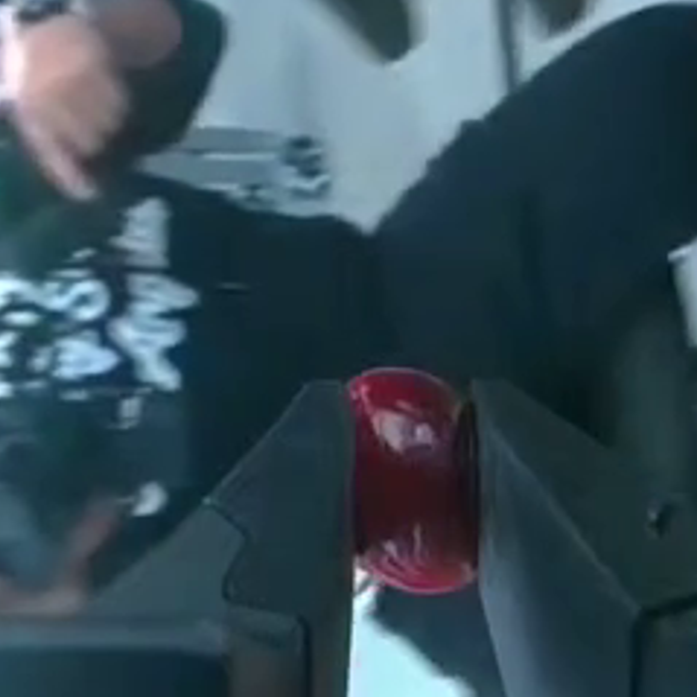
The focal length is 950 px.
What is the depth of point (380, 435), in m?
0.098
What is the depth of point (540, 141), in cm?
73.4
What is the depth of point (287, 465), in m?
0.082
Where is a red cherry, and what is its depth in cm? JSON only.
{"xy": [415, 468], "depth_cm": 9.6}
